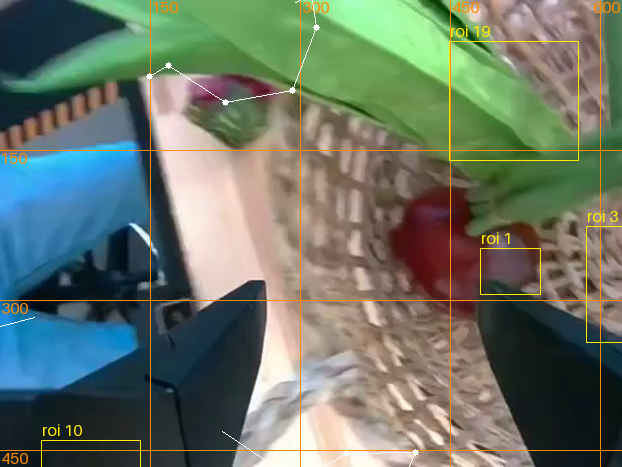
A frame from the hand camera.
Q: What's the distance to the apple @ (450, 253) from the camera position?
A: 25.4 centimetres
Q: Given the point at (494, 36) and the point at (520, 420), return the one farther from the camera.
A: The point at (494, 36)
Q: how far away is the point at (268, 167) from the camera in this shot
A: 35.7 centimetres
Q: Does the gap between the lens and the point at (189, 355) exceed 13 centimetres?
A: No
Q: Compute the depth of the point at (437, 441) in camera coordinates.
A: 31.5 centimetres
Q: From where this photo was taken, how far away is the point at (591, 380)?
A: 6.3 centimetres
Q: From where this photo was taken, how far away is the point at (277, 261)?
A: 35.4 centimetres
